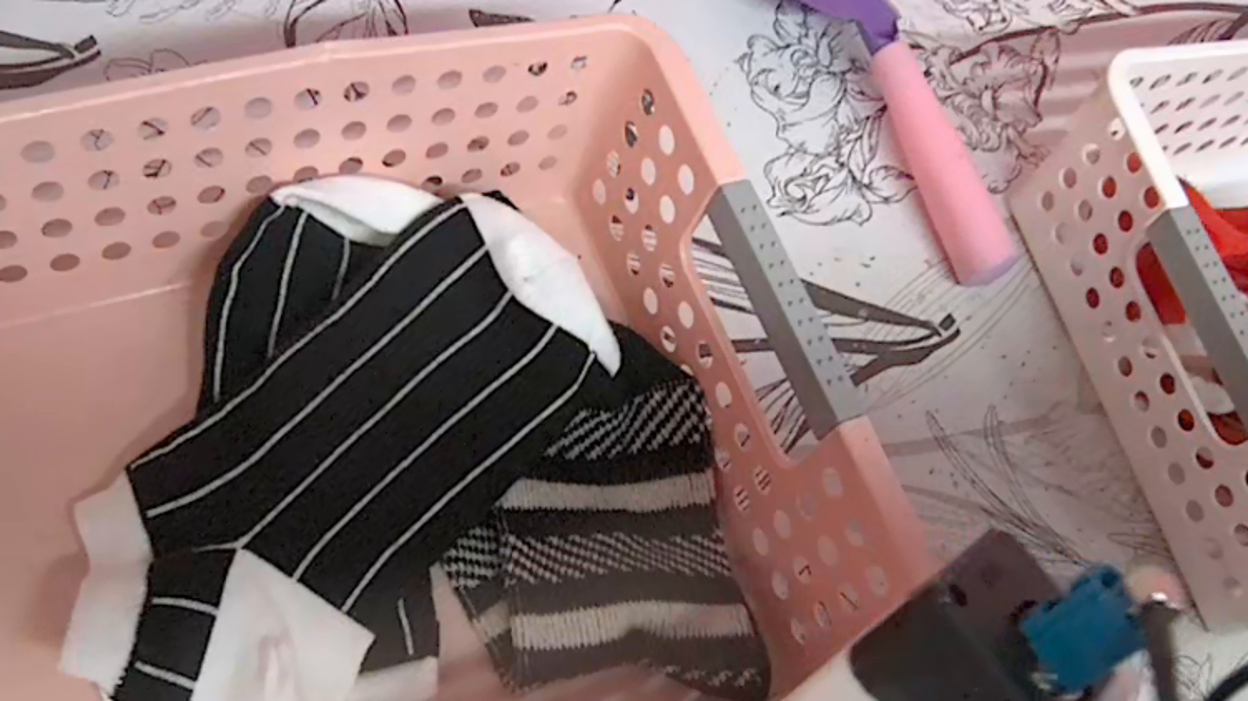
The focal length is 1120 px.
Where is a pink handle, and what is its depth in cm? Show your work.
Pixel: (976, 241)
Opposite edges: (881, 49), (995, 278)
Apparent size = √((995 − 881)² + (278 − 49)²) = 256 px
Real size ≈ 10.4 cm
Distance = focal length × real size / apparent size = 1120 × 10.4 / 256 = 45.5 cm
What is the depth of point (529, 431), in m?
0.360
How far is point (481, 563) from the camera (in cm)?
35.8
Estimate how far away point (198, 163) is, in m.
0.332
